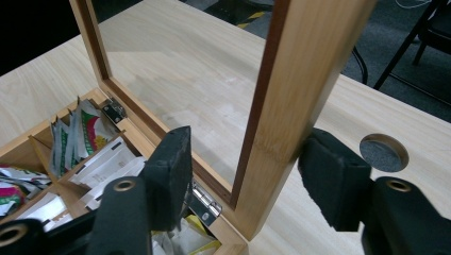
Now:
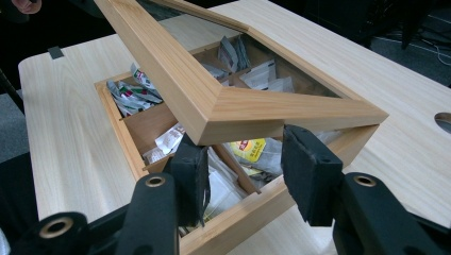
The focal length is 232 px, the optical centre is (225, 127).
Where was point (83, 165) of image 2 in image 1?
out of view
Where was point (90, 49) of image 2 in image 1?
out of view
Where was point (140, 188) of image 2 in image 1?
on the gripper
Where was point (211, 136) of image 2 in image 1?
moved
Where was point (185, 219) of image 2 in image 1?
on the gripper
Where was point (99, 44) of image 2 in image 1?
out of view
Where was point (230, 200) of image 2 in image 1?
out of view
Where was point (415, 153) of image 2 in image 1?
hidden
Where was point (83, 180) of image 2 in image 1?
out of view
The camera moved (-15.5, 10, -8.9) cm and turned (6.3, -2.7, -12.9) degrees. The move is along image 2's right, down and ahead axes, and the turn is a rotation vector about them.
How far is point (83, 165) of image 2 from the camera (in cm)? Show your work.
Match in image 1: out of view, so can't triangulate
Estimated depth ≈ 28.8 cm
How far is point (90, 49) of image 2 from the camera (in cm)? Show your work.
Match in image 1: out of view, so can't triangulate
Estimated depth ≈ 47.0 cm
